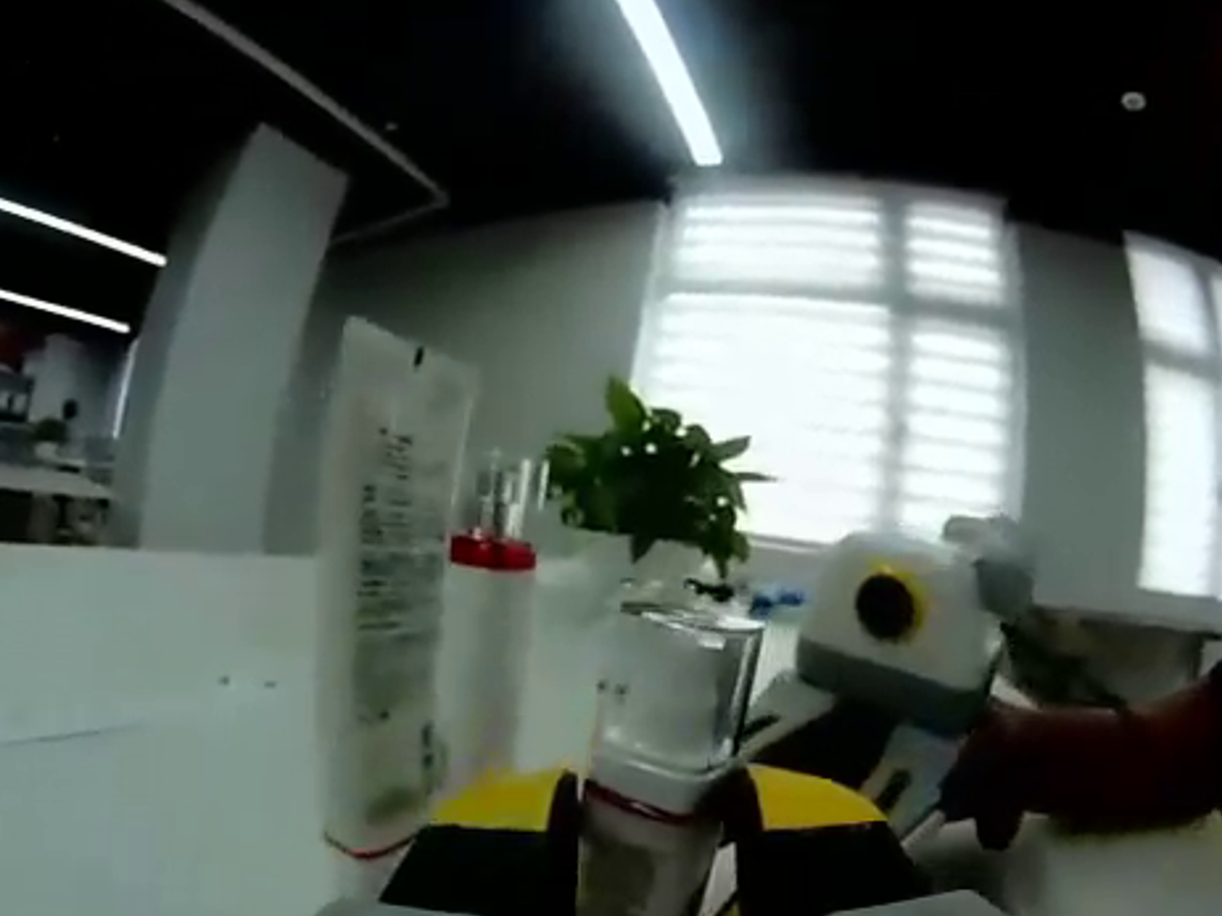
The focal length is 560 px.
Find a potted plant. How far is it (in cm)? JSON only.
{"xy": [653, 484], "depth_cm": 83.8}
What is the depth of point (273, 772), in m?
0.21
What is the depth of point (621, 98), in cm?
204.3
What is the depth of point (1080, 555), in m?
1.80
